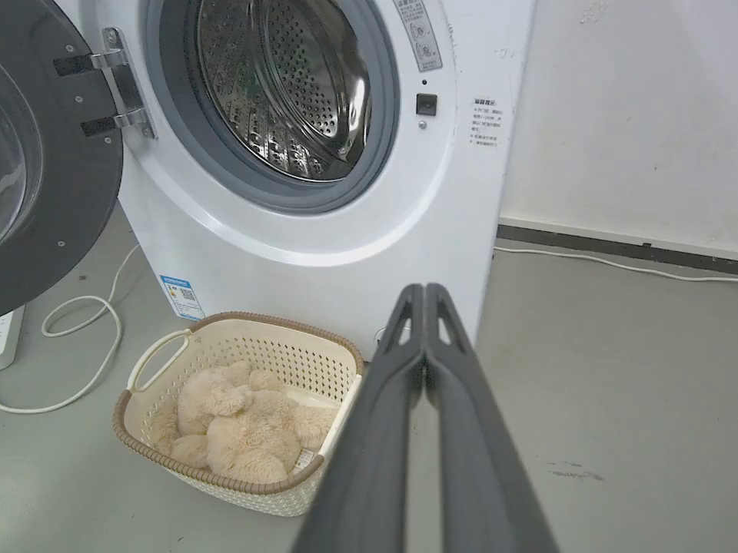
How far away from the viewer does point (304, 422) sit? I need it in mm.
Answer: It's about 570 mm away.
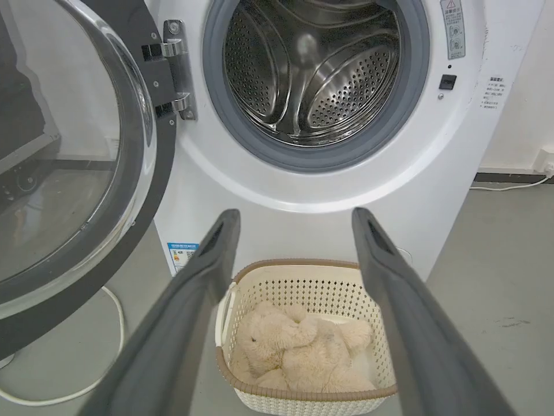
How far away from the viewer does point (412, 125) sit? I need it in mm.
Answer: It's about 451 mm away.
